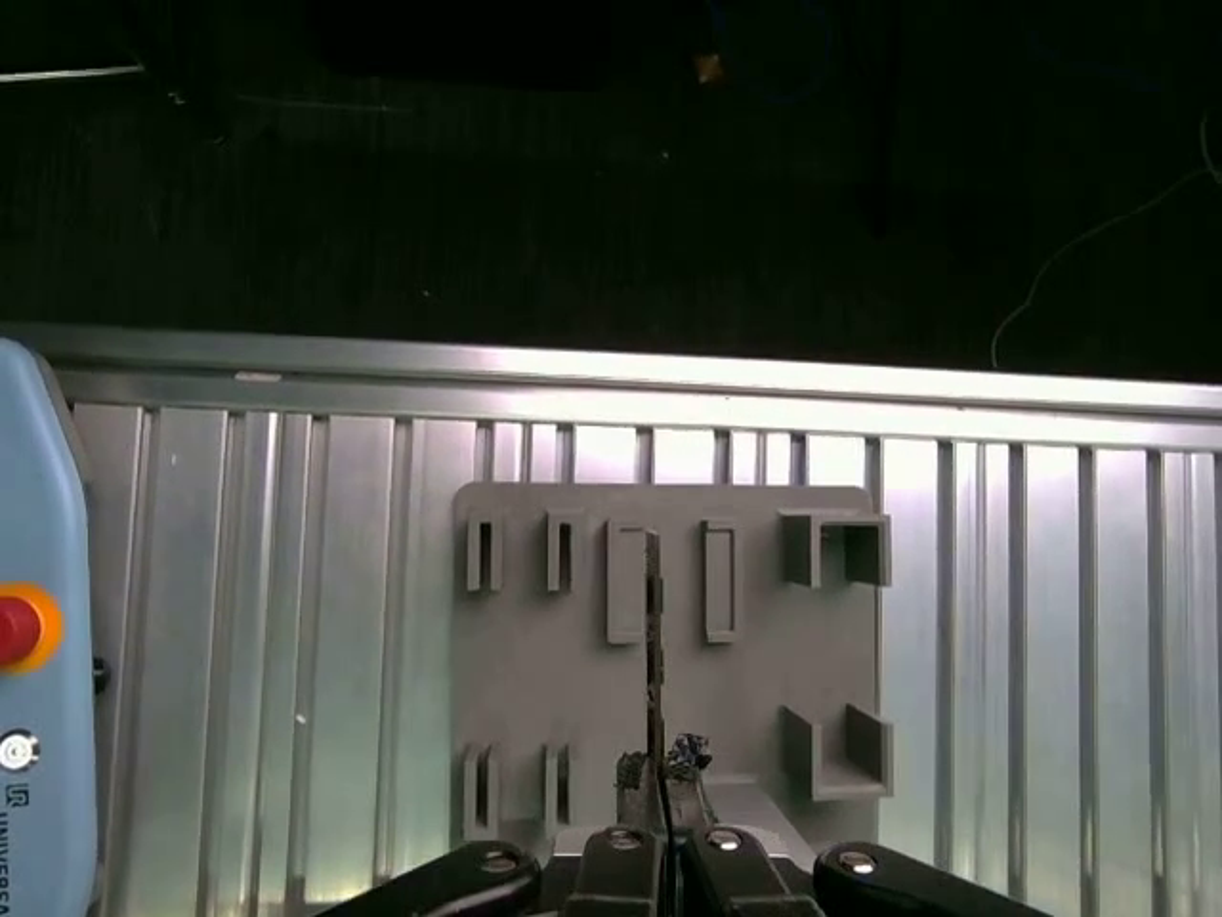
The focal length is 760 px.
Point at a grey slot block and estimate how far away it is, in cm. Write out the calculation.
Position in the image: (837, 759)
Endpoints: (784, 755), (892, 751)
Size in pixels = √((892 - 784)² + (755 - 751)²) = 108 px
Actual size ≈ 5.0 cm
Depth = focal length · actual size / size in pixels = 760 · 5.0 / 108 = 35.2 cm
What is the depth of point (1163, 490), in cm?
40.2
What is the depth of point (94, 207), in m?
1.10
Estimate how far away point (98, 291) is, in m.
1.09
